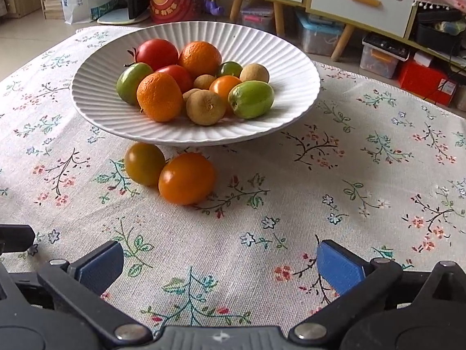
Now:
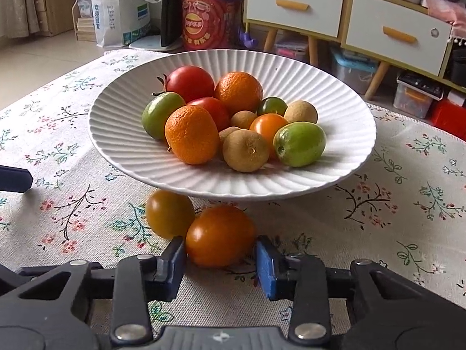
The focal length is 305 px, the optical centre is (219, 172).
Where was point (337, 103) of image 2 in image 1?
[287, 64]
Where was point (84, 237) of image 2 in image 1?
[73, 191]
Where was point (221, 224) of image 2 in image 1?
[188, 169]
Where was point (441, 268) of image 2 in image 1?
[386, 203]
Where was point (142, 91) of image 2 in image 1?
[115, 63]
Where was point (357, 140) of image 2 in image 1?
[303, 94]
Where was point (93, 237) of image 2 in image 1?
[81, 190]
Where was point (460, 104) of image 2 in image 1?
[426, 64]
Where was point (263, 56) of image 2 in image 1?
[223, 26]
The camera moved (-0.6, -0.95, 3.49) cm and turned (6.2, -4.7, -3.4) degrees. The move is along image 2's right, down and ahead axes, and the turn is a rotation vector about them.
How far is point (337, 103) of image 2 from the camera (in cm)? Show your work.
Match in image 1: (287, 64)
Lens distortion: too large to triangulate
Depth ≈ 22.7 cm
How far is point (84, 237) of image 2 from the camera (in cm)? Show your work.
Match in image 1: (73, 191)
Lens distortion: too large to triangulate
Depth ≈ 16.7 cm
